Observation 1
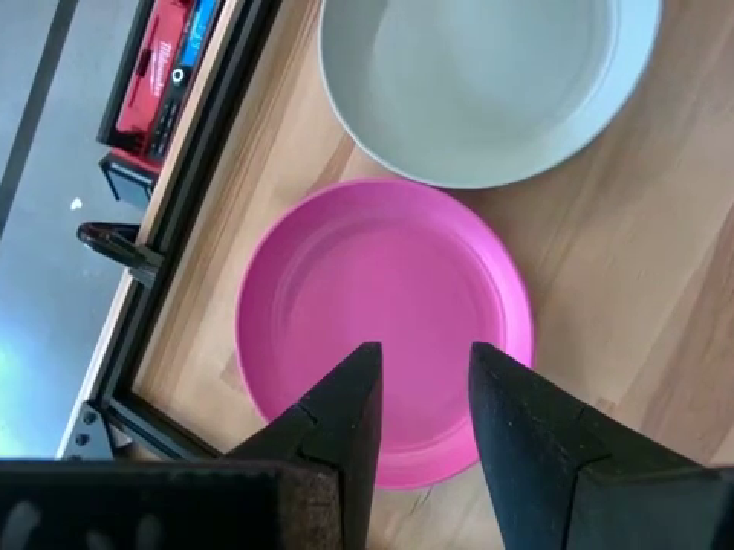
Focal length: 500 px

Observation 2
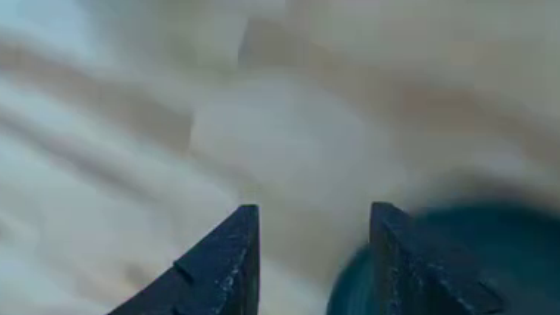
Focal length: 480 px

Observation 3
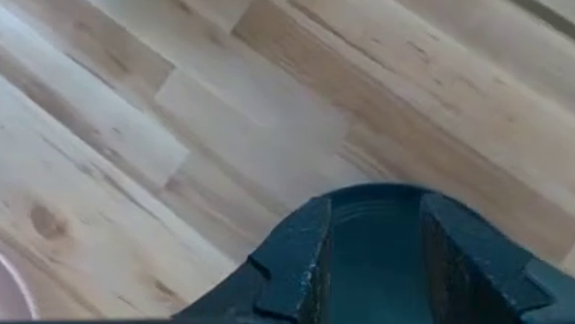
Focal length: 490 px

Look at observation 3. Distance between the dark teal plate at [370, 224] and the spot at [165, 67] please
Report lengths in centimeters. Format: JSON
{"value_cm": 19.5}
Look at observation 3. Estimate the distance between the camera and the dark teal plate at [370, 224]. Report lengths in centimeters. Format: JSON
{"value_cm": 33.7}
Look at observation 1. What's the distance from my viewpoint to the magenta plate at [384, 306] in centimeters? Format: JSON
{"value_cm": 33.2}
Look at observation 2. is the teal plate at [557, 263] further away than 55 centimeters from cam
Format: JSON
{"value": false}
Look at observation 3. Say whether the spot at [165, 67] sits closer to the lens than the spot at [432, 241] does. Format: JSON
{"value": false}
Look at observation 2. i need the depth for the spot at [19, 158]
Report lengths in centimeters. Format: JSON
{"value_cm": 41.3}
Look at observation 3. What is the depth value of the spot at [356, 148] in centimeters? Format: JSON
{"value_cm": 35.4}
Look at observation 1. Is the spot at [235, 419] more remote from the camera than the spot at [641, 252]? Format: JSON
{"value": true}
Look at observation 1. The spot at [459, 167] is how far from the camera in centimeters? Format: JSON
{"value_cm": 29.9}
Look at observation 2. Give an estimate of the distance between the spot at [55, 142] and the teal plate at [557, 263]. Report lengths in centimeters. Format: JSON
{"value_cm": 37.4}
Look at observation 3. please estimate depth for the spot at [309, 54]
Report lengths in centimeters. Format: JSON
{"value_cm": 36.5}
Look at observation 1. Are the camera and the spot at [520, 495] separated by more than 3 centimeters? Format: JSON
{"value": true}
